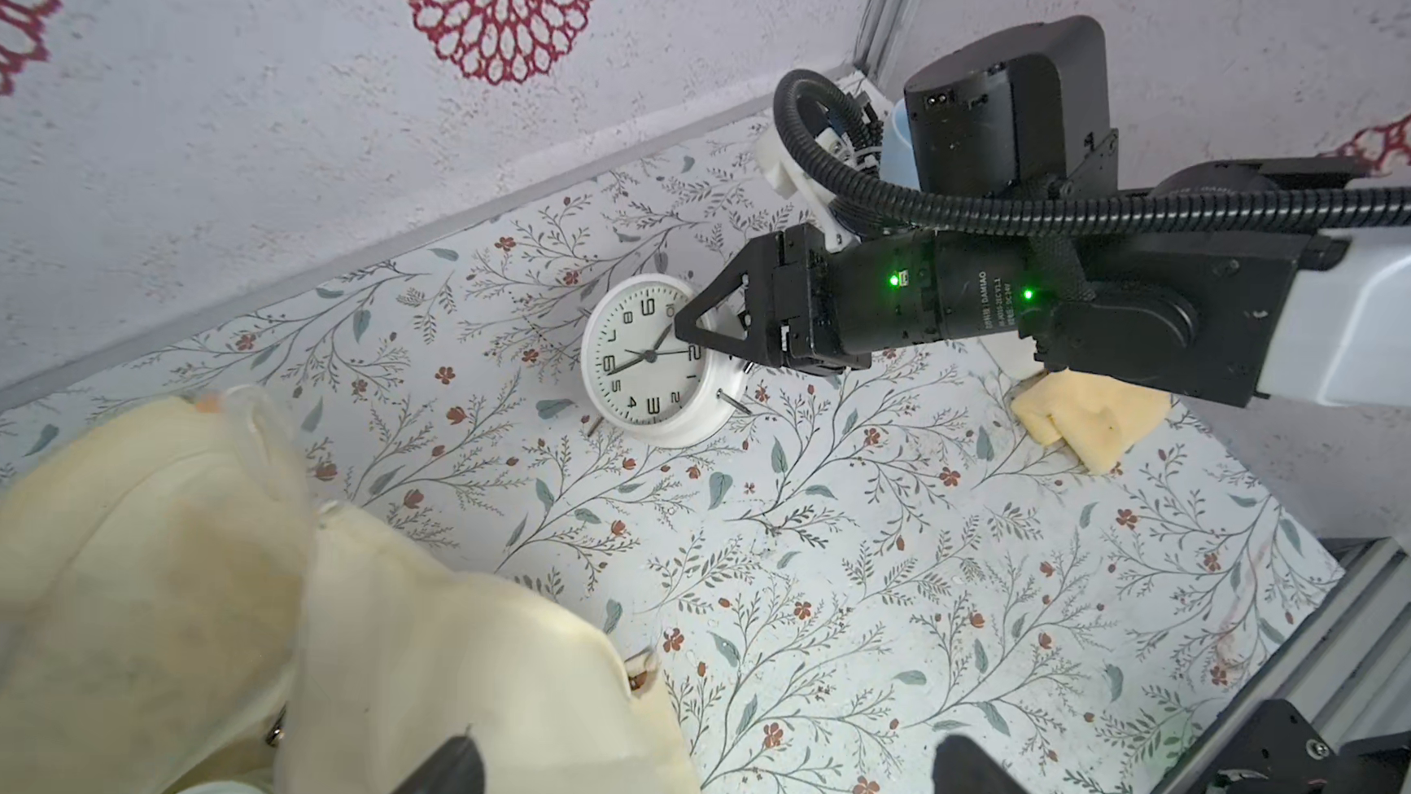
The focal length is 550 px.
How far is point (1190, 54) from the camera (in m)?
0.480
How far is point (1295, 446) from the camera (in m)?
0.526
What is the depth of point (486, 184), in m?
0.551
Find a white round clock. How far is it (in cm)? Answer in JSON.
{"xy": [665, 386], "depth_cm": 37.6}
